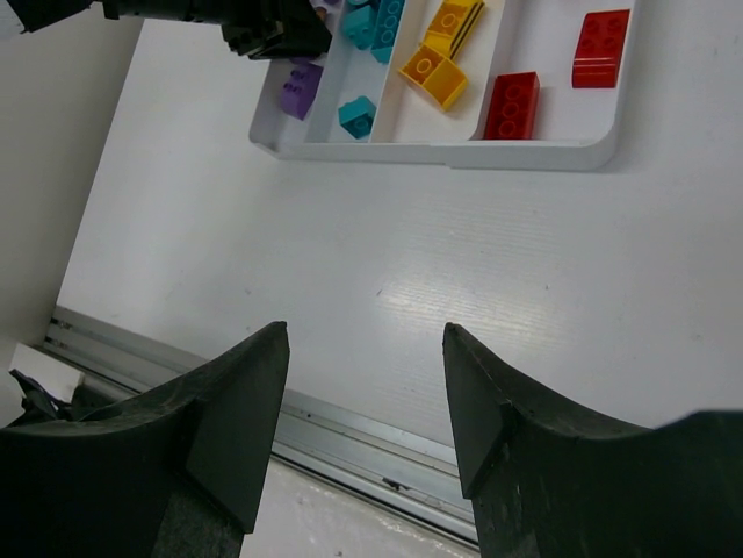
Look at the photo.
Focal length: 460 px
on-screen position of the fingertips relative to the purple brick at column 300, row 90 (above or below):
Below.
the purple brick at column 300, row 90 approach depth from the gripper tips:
38.7 centimeters.
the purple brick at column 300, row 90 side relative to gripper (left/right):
Left.
